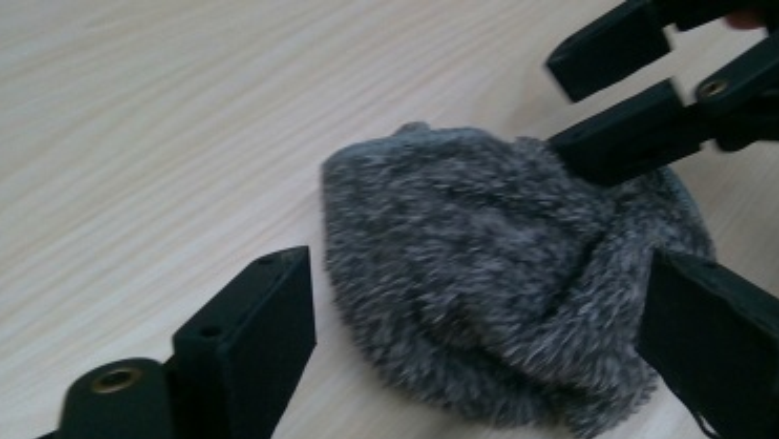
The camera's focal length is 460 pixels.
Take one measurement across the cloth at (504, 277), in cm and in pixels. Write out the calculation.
Actual size ≈ 9.6 cm
Endpoints: (476, 420), (532, 140)
Size in pixels = sqrt((532 - 476)^2 + (420 - 140)^2) = 286 px
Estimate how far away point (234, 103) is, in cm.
21.8
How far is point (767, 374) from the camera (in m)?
0.066
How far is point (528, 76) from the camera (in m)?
0.249
